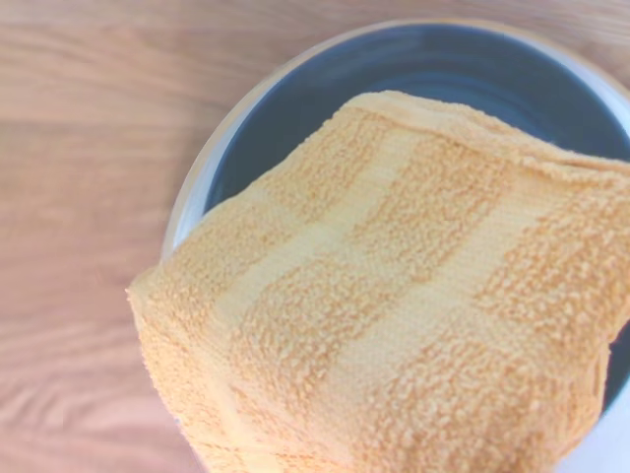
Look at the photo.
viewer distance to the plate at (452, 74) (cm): 29.1
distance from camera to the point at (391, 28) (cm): 28.3
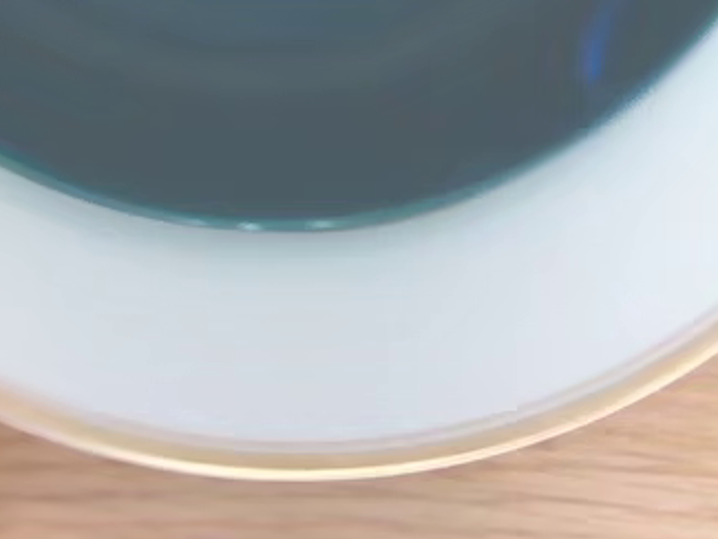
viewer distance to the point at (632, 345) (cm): 24.7
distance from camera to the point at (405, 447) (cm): 24.4
